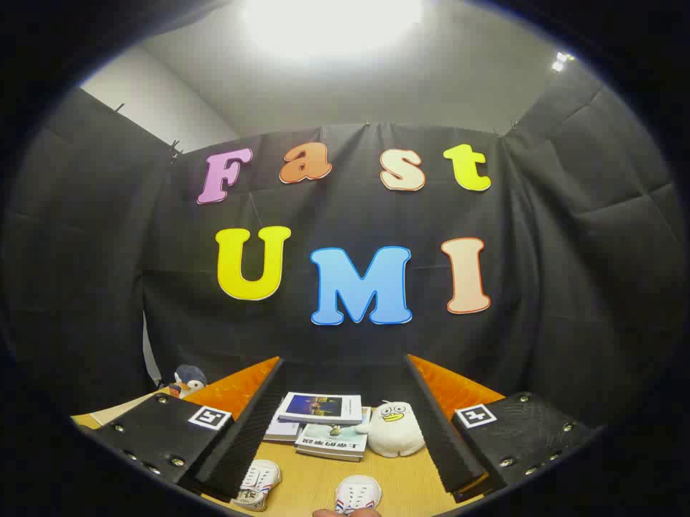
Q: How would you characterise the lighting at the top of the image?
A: Very bright and overexposed
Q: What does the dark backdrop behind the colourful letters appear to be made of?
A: Black fabric
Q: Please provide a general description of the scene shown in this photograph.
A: A two-jawed gripper extends over a surface holding books, a pair of sneakers and plush toys. Behind these items, a dark curtain displays large colourful letters that spell "Fast UMI". The view is framed by the dark circular border of a wide-angle lens.
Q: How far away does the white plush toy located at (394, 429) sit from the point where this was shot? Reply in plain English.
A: The distance from the camera to the white plush toy located at (394, 429) is 38.8 cm.
